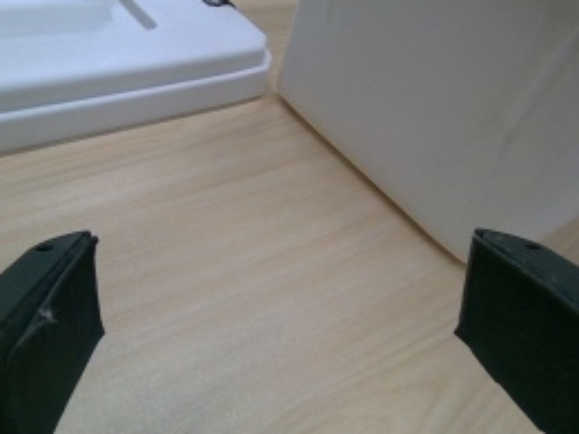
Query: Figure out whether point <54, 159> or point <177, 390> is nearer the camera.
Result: point <177, 390>
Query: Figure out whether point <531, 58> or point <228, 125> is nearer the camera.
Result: point <531, 58>
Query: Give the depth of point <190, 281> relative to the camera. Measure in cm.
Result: 21.3
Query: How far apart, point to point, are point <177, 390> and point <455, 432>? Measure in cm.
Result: 11.4
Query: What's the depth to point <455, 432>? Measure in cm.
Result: 20.3
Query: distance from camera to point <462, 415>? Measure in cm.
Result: 21.0
